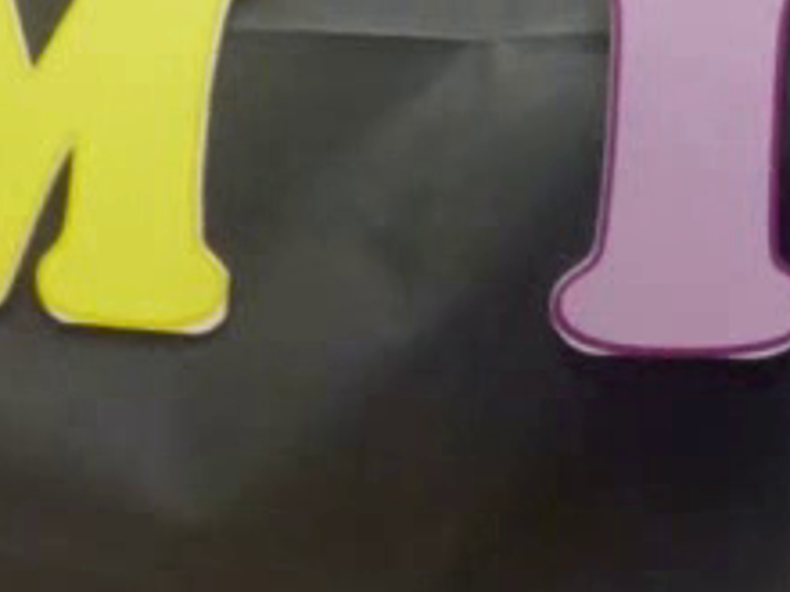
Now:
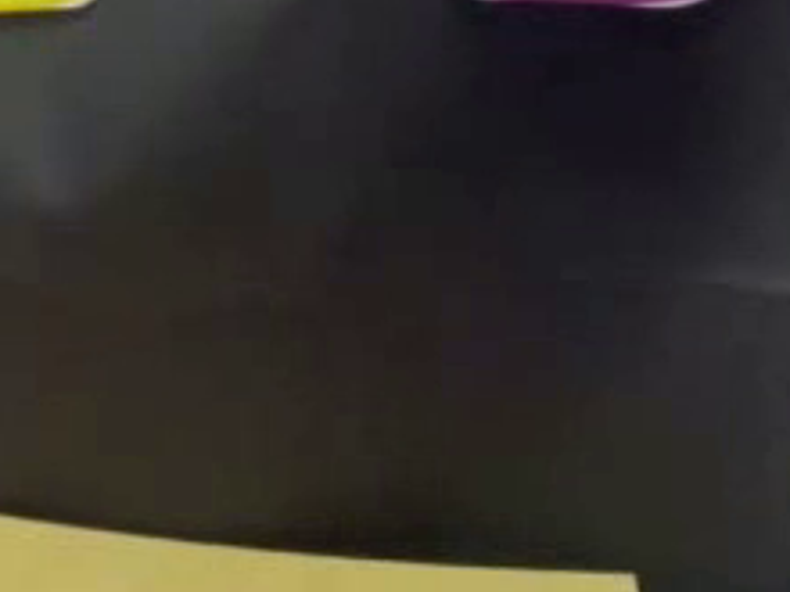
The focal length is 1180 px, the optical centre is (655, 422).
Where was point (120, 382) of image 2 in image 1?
out of view
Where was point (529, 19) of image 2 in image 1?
[634, 370]
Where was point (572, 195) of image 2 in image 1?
[669, 517]
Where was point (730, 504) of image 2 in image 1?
out of view
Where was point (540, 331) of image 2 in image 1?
out of view
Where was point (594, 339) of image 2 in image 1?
out of view
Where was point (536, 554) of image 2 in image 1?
out of view
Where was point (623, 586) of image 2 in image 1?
out of view
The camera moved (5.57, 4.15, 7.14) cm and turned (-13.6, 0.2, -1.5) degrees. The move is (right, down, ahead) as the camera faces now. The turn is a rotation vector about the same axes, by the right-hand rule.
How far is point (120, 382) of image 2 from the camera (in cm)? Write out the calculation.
Match in image 1: out of view, so can't triangulate
Depth by eye: about 71.8 cm
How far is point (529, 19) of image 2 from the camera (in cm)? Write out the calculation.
Match in image 1: (634, 370)
Lens distortion: too large to triangulate
Depth by eye: about 65.2 cm
